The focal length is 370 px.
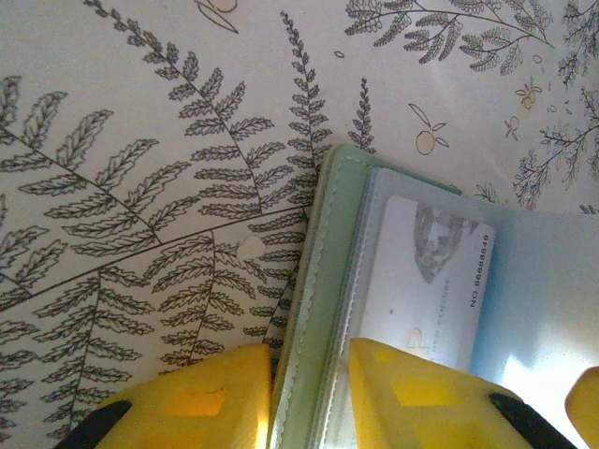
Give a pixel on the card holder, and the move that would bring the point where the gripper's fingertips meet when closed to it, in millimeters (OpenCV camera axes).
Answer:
[323, 282], offset (3, -20, -1)

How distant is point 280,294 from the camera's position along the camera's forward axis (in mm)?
95

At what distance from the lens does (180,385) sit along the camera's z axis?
0.233 ft

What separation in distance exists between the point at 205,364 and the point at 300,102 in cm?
6.7

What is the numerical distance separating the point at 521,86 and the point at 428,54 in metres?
0.055

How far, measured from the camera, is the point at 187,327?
83mm

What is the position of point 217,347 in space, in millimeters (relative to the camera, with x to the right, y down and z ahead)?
(-20, 29, 88)

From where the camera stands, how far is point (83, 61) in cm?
6.9

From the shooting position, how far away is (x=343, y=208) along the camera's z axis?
9.5 centimetres

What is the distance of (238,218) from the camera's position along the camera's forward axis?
88 millimetres

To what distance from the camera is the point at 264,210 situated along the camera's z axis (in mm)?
91

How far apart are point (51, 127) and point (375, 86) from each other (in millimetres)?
81

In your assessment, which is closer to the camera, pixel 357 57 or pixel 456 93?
pixel 357 57

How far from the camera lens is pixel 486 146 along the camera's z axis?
0.443 feet

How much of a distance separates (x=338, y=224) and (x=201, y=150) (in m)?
0.038

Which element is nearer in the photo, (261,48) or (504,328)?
(261,48)

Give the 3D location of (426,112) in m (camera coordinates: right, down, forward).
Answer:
(0.040, -0.036, 0.117)

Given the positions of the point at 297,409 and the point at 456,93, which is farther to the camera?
the point at 456,93
